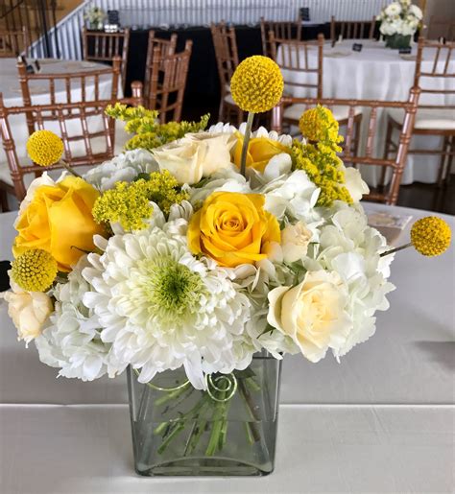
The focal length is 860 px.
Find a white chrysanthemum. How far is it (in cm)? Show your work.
Pixel: (166, 304)
Edge pixels: (97, 239), (243, 367)
Apparent span = √((243 − 97)² + (367 − 239)²) = 194 px
Actual span ≈ 15.1 cm
Distance = focal length × actual span / apparent span = 860 × 15.1 / 194 = 66.9 cm
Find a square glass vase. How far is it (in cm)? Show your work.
Pixel: (206, 421)
Edge pixels: (133, 433), (277, 411)
Apparent span = √((277 − 133)² + (433 − 411)²) = 146 px
Actual span ≈ 13.6 cm
Distance = focal length × actual span / apparent span = 860 × 13.6 / 146 = 80.1 cm
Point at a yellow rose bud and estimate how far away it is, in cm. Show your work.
Pixel: (59, 222)
Edge pixels: (16, 256), (87, 183)
Apparent span = √((87 − 16)² + (256 − 183)²) = 102 px
Actual span ≈ 8.3 cm
Distance = focal length × actual span / apparent span = 860 × 8.3 / 102 = 70.0 cm
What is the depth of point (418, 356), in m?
0.983
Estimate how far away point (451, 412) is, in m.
0.895
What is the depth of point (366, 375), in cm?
95.4
